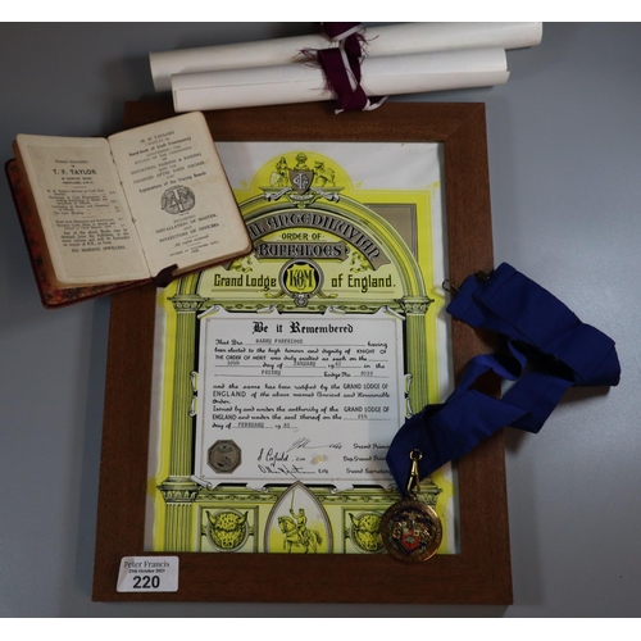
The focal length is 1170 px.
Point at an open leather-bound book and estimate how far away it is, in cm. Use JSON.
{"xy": [127, 204], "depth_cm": 100.7}
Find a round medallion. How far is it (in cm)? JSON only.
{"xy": [410, 531], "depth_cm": 94.2}
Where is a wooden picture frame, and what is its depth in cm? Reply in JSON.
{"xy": [316, 571], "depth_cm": 94.3}
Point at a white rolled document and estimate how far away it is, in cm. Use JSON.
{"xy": [376, 45], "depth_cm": 104.3}
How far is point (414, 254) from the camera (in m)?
1.02
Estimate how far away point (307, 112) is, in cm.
104.5
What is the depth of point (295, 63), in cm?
104.1
